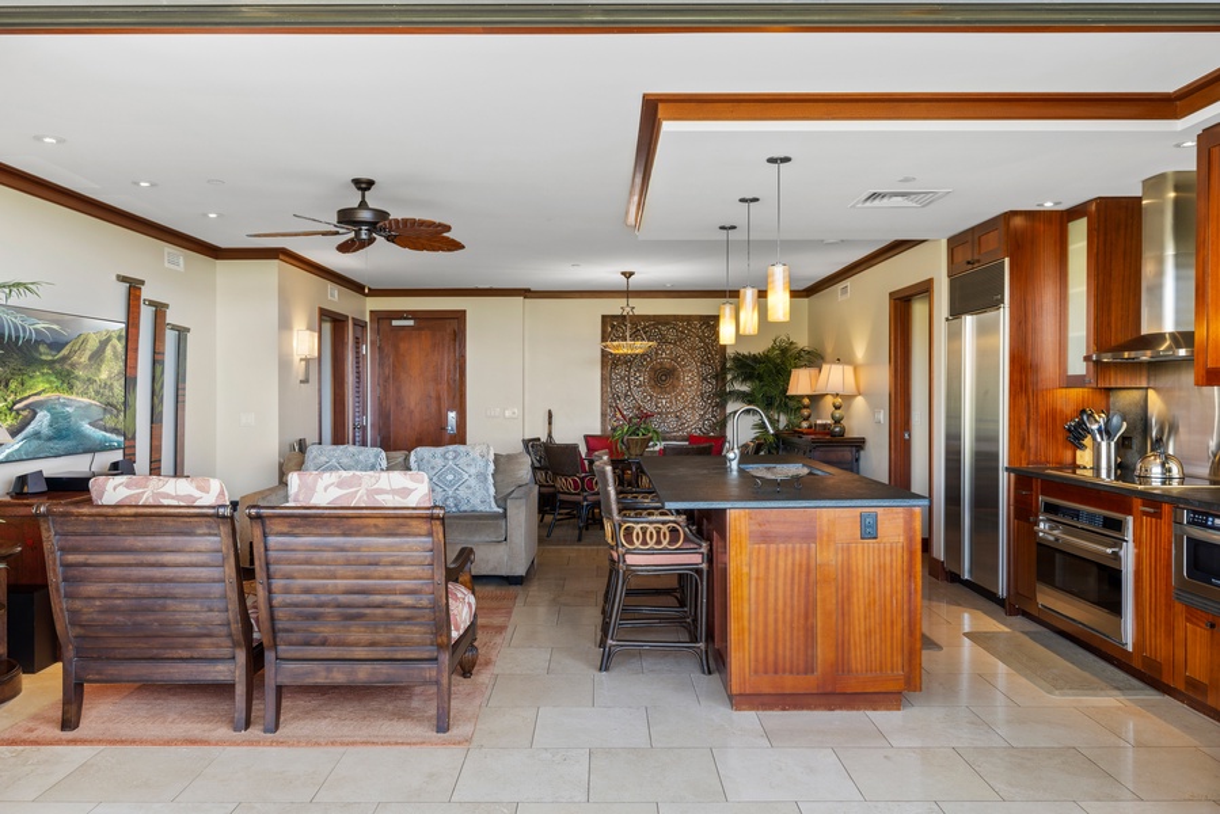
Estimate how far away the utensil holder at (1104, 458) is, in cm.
409.8
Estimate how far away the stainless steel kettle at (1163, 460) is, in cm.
375.0
